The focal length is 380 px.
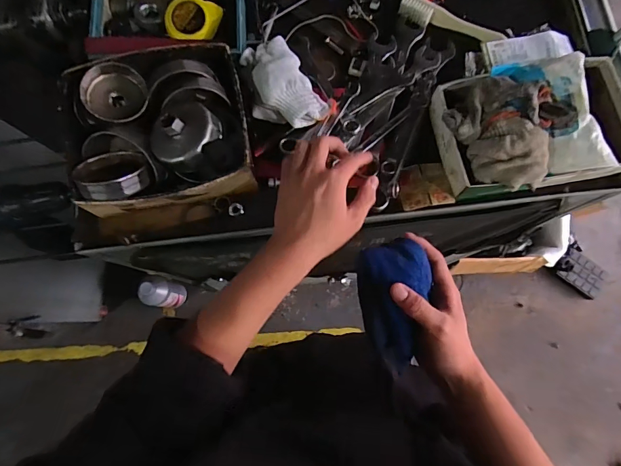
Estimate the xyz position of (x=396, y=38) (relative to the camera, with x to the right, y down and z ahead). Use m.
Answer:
(0.120, -0.273, 0.539)

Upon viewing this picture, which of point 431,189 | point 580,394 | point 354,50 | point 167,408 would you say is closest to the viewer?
point 167,408

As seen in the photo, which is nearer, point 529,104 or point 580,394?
point 529,104

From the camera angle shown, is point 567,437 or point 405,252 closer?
point 405,252

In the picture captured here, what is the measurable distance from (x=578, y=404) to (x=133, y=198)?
1594 mm

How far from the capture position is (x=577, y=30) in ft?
1.76

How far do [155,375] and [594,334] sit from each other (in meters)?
1.60

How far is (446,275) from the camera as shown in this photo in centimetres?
40.7

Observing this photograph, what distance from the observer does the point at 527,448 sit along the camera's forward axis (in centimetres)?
35.2

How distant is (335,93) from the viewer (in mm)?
503

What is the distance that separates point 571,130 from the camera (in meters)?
0.44

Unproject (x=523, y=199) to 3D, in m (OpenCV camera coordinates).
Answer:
(0.274, -0.044, 0.493)

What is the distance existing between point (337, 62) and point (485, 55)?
0.658 feet

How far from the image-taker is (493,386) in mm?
374

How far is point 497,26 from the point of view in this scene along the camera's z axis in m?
0.56

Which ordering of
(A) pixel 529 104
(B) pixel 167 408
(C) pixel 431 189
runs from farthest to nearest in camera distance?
(C) pixel 431 189 > (A) pixel 529 104 > (B) pixel 167 408

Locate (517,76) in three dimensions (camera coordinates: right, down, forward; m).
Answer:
(0.255, -0.192, 0.472)

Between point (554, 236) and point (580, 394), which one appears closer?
point (554, 236)

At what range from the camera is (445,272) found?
40.9 centimetres

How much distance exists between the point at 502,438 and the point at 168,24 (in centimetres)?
61.6

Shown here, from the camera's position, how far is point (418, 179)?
0.49 metres

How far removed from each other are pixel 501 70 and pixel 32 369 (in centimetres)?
166.8

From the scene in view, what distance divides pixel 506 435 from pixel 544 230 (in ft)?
3.52
